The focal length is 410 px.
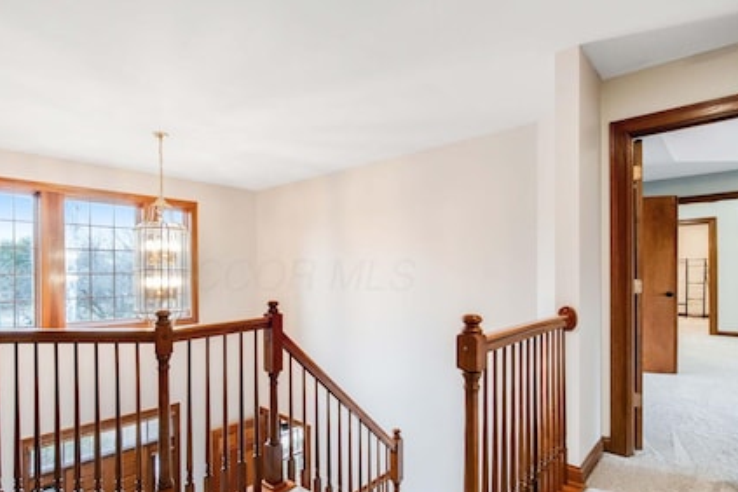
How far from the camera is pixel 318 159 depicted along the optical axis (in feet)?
14.0

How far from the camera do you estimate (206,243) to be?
16.1 ft

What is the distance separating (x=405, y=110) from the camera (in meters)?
3.15

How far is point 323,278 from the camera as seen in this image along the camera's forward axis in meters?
4.90

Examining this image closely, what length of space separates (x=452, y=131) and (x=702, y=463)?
2723 millimetres

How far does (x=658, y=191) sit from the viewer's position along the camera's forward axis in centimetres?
589

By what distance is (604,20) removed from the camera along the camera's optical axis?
2.21 meters

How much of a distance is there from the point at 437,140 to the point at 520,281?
1.42m

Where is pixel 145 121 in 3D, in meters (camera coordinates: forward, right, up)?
(2.94, -1.71, 0.94)

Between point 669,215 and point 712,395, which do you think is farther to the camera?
point 669,215

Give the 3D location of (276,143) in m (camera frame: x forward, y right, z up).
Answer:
(3.68, -0.87, 0.90)

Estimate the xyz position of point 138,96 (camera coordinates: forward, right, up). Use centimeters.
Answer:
(254, -152, 97)

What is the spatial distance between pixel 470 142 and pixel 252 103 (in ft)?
6.53

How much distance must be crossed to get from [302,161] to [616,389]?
3217 mm

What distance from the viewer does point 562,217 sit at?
2.44 m

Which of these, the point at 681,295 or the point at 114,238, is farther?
the point at 681,295

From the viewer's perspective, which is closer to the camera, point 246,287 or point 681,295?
point 246,287

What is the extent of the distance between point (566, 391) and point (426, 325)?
1.83 meters

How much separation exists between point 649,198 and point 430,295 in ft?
9.49

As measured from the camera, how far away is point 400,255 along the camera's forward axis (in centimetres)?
429

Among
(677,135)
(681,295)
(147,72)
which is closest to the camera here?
(147,72)

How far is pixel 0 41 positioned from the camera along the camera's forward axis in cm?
183

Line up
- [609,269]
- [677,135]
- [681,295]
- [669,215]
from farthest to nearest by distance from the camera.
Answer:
[681,295] > [669,215] > [677,135] > [609,269]
